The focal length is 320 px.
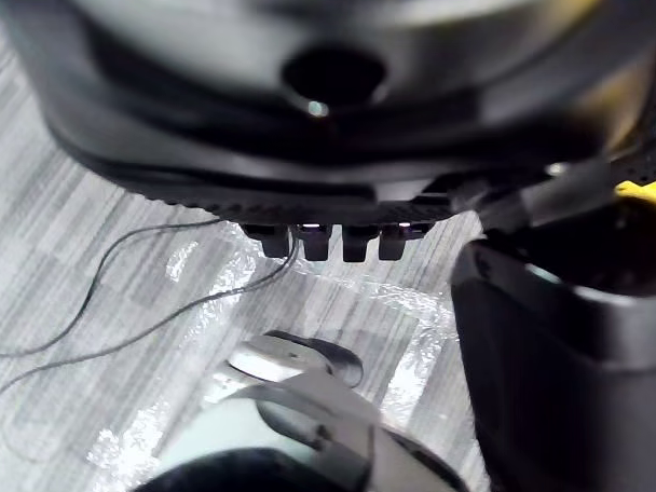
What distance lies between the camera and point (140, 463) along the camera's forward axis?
1.869 feet

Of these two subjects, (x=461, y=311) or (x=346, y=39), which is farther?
(x=461, y=311)

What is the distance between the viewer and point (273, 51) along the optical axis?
0.043m

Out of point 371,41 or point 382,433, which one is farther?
point 382,433

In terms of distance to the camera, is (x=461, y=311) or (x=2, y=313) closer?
(x=461, y=311)

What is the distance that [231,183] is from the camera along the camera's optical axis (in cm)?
6.2

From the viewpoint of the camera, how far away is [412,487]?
74mm

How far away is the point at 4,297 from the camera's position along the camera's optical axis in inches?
24.68

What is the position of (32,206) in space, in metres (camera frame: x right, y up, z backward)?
(-0.573, 0.075, -0.658)

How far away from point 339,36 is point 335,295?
0.601 meters

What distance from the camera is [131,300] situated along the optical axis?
0.617 meters

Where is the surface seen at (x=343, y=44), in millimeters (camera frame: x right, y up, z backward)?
(2, 25, -42)

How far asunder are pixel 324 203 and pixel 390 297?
0.574 m

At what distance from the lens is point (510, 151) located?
0.162 ft

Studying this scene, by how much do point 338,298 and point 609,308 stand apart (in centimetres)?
58.8

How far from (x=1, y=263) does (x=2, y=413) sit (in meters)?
0.278

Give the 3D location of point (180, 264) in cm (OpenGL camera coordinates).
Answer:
(-27.7, -3.8, -62.5)

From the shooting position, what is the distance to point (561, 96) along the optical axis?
45mm

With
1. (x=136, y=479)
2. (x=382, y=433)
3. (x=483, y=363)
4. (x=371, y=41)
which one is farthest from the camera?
(x=136, y=479)

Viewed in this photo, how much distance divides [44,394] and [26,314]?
0.152 metres

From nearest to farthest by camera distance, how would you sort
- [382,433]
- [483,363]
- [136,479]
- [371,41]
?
[371,41]
[483,363]
[382,433]
[136,479]

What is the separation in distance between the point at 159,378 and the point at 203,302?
6.14 inches

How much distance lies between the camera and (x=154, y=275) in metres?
0.623
